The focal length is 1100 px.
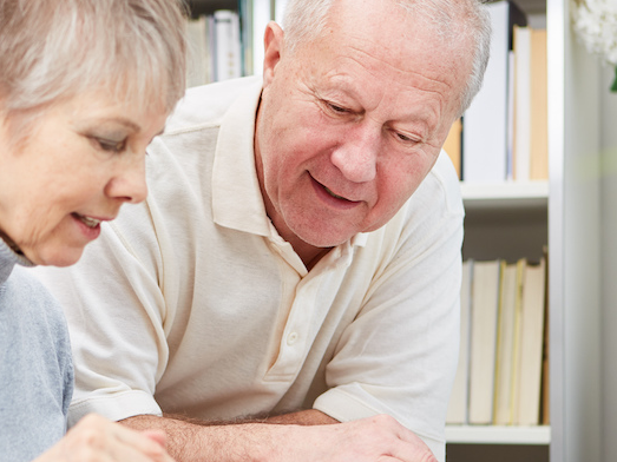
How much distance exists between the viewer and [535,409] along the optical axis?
207 cm

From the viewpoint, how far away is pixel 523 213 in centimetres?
224

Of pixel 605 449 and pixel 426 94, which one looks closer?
pixel 426 94

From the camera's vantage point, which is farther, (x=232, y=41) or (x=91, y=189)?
(x=232, y=41)

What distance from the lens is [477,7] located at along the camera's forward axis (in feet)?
4.65

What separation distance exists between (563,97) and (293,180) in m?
0.82

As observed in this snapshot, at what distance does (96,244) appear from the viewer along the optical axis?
137cm

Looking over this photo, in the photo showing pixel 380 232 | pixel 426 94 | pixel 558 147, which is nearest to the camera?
pixel 426 94

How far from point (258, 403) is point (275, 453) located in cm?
41

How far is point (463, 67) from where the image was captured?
1373 mm

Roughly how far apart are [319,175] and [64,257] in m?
0.50

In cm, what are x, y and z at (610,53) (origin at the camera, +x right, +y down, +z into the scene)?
(54, -32, 206)

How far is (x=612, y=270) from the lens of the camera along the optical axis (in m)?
2.39

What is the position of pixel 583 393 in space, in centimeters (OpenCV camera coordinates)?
(53, 31, 216)

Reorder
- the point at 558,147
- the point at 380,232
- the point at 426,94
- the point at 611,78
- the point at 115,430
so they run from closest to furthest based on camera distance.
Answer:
the point at 115,430 → the point at 426,94 → the point at 380,232 → the point at 558,147 → the point at 611,78

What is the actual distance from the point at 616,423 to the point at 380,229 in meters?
1.05

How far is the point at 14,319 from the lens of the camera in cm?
95

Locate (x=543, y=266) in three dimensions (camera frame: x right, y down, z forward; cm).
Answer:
(44, 7, 212)

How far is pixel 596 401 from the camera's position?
7.51ft

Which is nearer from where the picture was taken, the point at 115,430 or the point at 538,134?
the point at 115,430

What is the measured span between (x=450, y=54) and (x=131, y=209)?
0.45 m

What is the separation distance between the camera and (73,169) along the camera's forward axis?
0.87 m

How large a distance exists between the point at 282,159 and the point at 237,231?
0.14m
